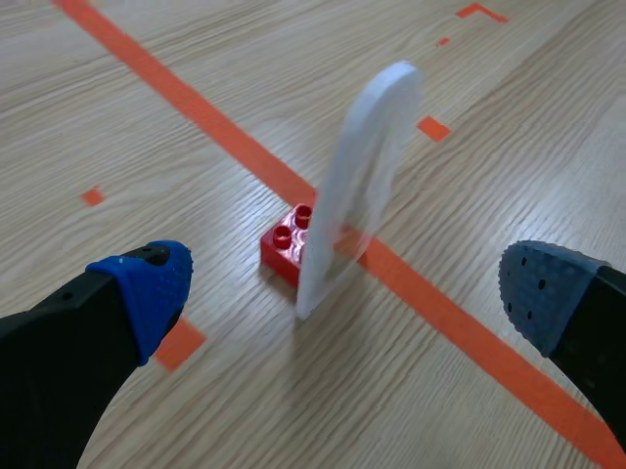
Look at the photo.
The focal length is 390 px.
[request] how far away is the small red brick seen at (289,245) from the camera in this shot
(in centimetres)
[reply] 17.8
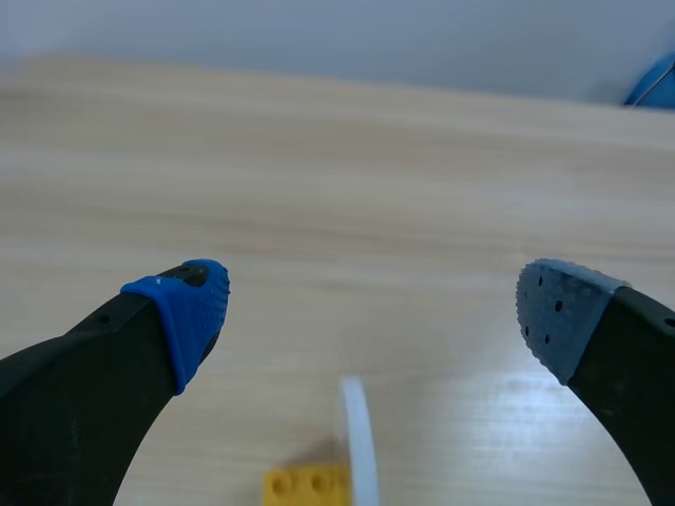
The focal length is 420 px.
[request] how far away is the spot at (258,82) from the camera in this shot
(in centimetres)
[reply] 41.7
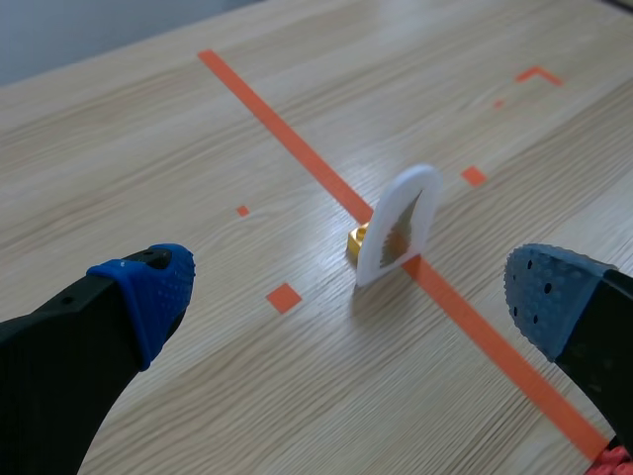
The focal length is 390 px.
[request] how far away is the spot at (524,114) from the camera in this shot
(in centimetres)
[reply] 41.9
